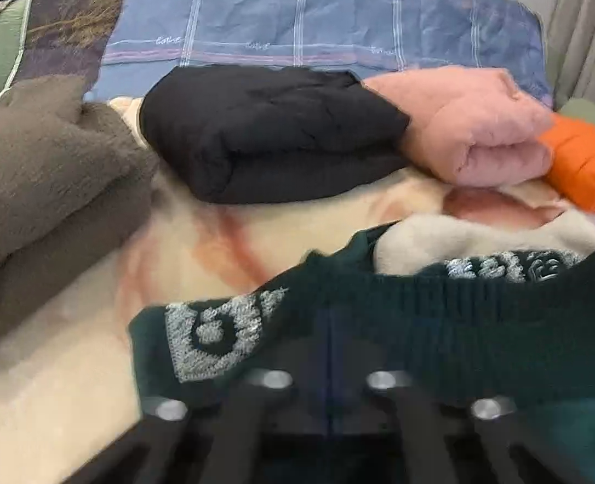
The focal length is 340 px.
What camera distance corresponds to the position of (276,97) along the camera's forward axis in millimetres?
290

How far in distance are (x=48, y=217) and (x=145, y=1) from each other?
899mm

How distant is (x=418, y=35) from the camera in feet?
2.811

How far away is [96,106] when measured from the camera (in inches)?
12.14

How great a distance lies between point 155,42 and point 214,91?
0.659m

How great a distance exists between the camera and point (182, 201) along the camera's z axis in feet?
0.970

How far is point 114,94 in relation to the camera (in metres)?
0.698

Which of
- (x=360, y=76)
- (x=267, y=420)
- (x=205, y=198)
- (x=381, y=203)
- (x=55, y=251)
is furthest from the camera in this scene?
(x=360, y=76)

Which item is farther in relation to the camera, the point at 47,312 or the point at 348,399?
the point at 47,312

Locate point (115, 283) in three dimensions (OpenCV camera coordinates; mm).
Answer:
(-140, 33, 230)

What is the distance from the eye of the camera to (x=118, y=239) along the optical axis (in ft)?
0.810

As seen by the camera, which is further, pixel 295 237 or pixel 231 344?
pixel 295 237

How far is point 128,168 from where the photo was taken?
219mm

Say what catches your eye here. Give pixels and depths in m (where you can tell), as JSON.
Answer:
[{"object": "brown fleece", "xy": [19, 209]}, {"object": "cream blanket", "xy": [68, 400], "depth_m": 0.164}, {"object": "black garment", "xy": [271, 137], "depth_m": 0.274}, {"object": "blue plaid cover", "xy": [326, 11], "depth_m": 0.810}, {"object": "dark green sweater", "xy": [518, 340]}]

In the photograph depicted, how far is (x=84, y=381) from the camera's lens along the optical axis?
0.175m

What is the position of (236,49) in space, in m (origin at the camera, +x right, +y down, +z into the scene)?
(-0.176, -0.518, 0.797)

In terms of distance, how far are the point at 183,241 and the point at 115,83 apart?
708mm

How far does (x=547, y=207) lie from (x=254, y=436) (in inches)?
16.95
